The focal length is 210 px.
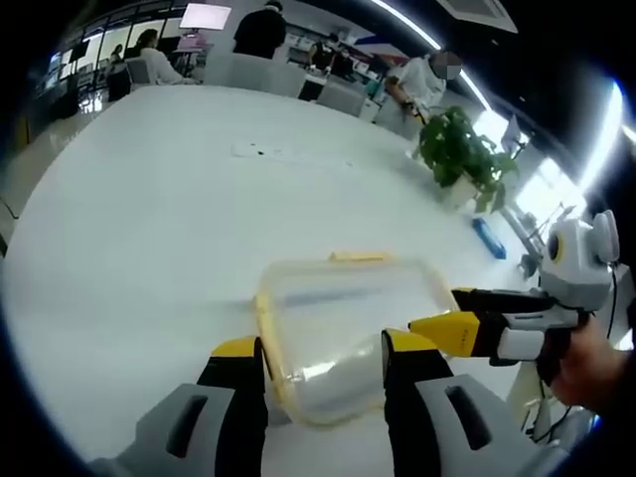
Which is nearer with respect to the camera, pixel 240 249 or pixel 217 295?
pixel 217 295

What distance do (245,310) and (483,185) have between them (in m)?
0.668

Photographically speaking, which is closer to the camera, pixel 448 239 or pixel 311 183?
pixel 311 183

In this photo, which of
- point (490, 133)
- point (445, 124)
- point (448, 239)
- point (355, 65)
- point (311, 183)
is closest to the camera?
point (311, 183)

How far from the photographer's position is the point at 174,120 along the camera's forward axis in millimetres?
332

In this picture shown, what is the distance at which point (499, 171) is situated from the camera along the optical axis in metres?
0.439

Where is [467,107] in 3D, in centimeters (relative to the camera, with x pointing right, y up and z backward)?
(369.4, 336.5, -371.5)

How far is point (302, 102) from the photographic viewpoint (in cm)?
77.1

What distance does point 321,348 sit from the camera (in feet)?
0.510

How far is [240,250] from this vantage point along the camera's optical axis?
8.23 inches

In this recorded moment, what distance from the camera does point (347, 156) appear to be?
496 mm

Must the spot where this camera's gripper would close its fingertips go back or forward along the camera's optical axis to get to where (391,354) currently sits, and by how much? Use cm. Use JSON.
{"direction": "back", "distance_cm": 4.1}

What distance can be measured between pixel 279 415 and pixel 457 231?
1.883ft

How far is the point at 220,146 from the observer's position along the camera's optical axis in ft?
1.051

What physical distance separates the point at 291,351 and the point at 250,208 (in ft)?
0.587

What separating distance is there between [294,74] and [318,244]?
86.4 cm

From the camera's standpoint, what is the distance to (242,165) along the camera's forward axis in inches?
12.12

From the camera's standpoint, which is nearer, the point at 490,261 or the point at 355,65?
the point at 490,261

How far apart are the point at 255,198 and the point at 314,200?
3.56 inches

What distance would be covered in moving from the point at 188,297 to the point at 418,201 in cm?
52.1

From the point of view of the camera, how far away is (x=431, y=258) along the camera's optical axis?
34.5 cm

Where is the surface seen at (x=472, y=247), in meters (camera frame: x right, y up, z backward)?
(0.406, -0.027, -0.475)

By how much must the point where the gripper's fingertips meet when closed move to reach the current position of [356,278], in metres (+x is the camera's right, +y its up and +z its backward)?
(0.035, 0.009, -0.087)

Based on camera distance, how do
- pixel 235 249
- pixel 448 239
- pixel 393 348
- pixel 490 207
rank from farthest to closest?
pixel 490 207 → pixel 448 239 → pixel 235 249 → pixel 393 348

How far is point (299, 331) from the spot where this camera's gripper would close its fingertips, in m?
0.047

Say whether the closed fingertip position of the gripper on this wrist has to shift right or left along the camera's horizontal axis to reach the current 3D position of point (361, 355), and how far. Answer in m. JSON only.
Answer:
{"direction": "right", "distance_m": 0.034}

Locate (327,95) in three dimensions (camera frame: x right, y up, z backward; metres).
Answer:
(0.026, 1.355, -1.682)
